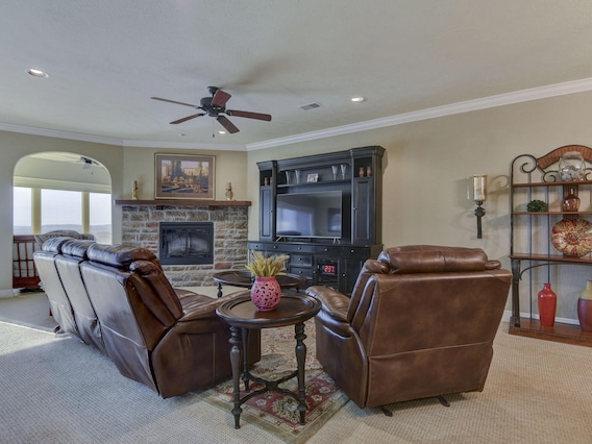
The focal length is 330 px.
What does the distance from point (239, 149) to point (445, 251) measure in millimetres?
5230

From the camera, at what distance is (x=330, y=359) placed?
233 centimetres

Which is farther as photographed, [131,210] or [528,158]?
[131,210]

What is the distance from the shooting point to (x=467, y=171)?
4.17 m

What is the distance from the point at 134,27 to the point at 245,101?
5.57 ft

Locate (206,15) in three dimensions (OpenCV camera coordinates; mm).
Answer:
(-648, -1504, 2407)

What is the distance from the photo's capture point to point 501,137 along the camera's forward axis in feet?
13.0

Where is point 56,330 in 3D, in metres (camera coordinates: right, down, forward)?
(-2.52, 1.15, 3.50)

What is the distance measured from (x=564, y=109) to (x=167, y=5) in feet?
13.4

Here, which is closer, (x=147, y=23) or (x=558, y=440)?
(x=558, y=440)

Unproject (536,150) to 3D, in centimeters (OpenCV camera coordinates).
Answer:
(276, -82, 378)

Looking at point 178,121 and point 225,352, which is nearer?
point 225,352

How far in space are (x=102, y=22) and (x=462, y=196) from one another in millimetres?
4141

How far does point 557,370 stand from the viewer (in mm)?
2638

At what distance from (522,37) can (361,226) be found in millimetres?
2792

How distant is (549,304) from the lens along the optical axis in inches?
135

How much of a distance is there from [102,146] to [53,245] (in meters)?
3.54

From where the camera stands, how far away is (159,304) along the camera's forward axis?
2.07 meters

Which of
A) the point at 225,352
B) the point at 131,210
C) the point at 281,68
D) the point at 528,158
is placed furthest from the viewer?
the point at 131,210

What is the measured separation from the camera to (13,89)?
3.76 meters

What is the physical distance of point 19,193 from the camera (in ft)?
23.4

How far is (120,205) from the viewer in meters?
5.97

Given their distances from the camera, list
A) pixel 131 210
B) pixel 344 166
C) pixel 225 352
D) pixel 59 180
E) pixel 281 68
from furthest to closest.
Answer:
pixel 59 180, pixel 131 210, pixel 344 166, pixel 281 68, pixel 225 352
